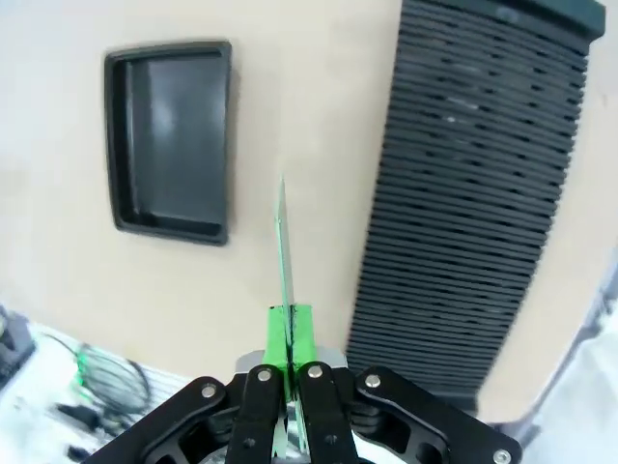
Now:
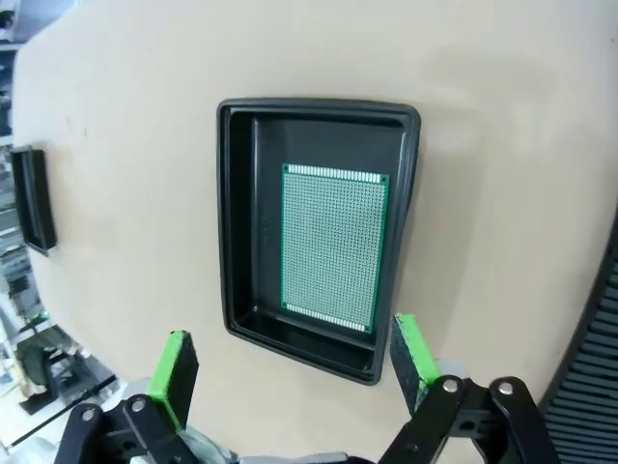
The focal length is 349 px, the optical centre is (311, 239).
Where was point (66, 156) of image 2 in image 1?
out of view
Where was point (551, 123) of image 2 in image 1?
[329, 43]
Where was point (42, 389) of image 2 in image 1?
out of view
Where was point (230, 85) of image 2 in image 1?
[111, 44]
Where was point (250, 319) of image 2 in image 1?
[133, 217]
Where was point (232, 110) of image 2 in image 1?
[114, 60]
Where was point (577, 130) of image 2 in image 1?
[350, 45]
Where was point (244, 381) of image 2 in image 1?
[136, 281]
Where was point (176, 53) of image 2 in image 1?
[72, 24]
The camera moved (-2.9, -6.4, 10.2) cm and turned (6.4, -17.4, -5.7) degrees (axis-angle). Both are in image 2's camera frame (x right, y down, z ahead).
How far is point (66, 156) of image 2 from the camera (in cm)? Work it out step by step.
Match in image 1: out of view, so can't triangulate
Estimated depth ≈ 40.0 cm
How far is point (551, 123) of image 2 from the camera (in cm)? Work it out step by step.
Match in image 1: (329, 43)
Lens distortion: too large to triangulate
Estimated depth ≈ 16.3 cm
